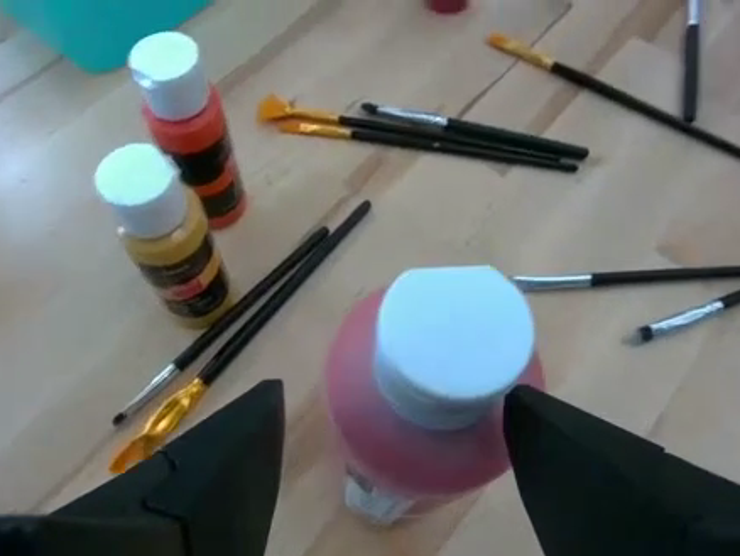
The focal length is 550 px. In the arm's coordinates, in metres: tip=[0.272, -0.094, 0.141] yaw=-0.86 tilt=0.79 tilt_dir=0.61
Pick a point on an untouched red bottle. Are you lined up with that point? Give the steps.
Untouched red bottle: pixel (423, 404)
Going straight down, the gripper lands at: (396, 404)
Offset right in the picture ~ 0.004 m
Offset up in the picture ~ -0.002 m
Picture right, in the arm's axes = (cos(yaw), sin(yaw)) = (cos(-0.86), sin(-0.86)) = (0.652, -0.758)
Picture up, in the arm's axes = (-sin(yaw), cos(yaw)) = (0.758, 0.652)
Move = offset right * picture right + offset up * picture up = 0.004 * (0.652, -0.758) + (-0.002) * (0.758, 0.652) = (0.001, -0.004) m
Goal = tip + move = (0.272, -0.094) + (0.001, -0.004) = (0.273, -0.098) m
Length of the move = sqrt(0.001**2 + (-0.004)**2) = 0.004 m
Lined up (within 0.02 m)? 0.004 < 0.02, so yes
